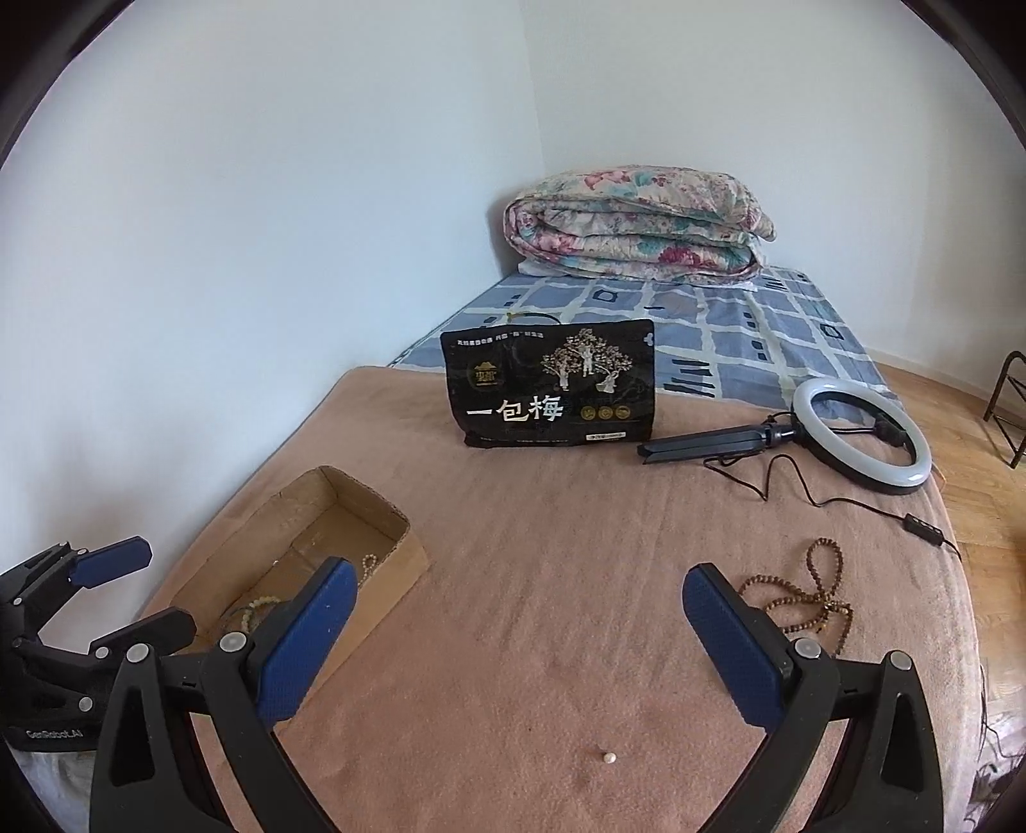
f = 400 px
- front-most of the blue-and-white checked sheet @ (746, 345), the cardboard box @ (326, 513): cardboard box
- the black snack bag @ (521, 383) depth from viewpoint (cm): 44.1
